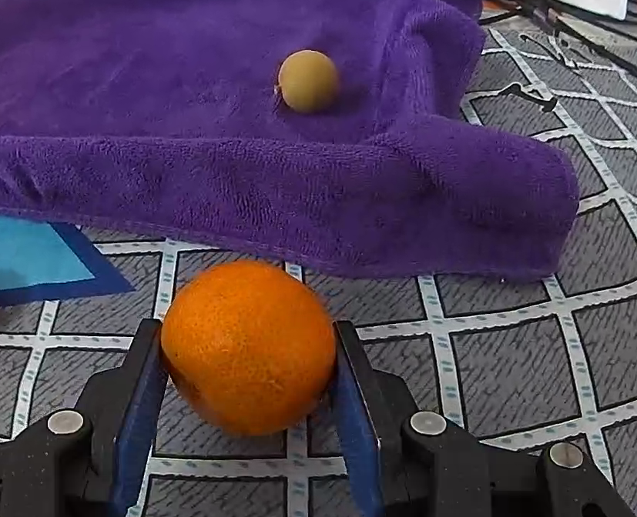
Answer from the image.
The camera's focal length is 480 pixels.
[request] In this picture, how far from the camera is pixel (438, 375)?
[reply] 13.0 cm
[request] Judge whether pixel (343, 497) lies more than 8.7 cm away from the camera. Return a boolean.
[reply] True
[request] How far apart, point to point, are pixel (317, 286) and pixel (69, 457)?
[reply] 9.7 cm
